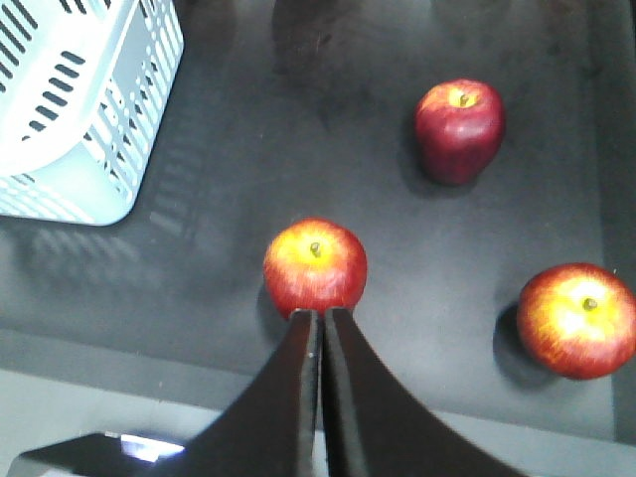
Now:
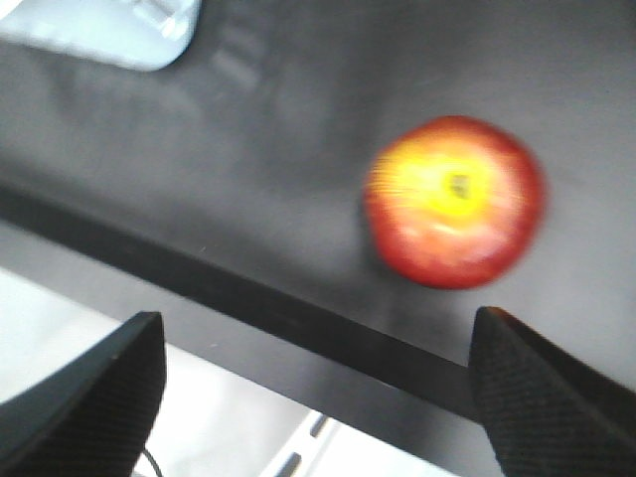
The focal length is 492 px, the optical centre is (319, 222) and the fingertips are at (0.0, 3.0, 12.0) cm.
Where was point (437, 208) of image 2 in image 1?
[304, 261]
